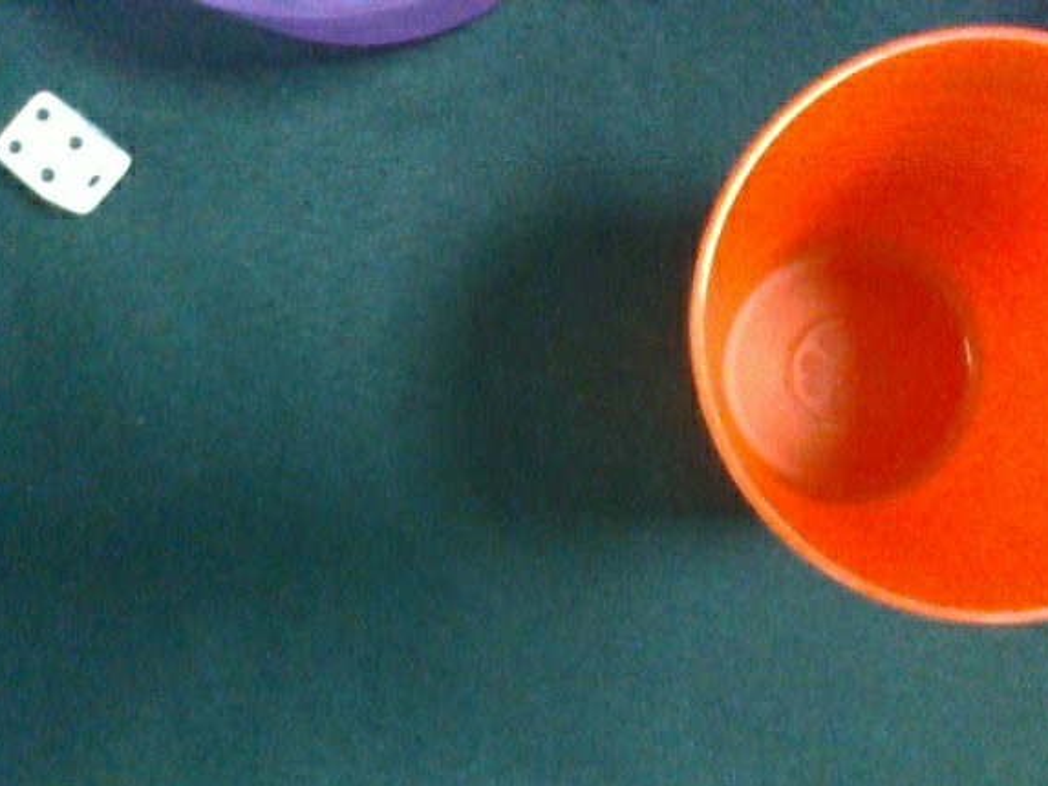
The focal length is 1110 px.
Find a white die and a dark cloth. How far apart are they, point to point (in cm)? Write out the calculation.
White die: pixel (63, 154), depth ≈ 21.6 cm
Dark cloth: pixel (355, 605), depth ≈ 23.0 cm
Gap in the image plane ≈ 10.4 cm
Depth gap = 23.0 - 21.6 = 1.4 cm
Straight-line distance = √(gap in the image plane² + depth gap²) = √(10.4² + 1.4²) = 10.5 cm
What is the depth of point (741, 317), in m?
0.227
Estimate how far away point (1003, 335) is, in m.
0.215
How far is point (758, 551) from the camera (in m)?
0.228
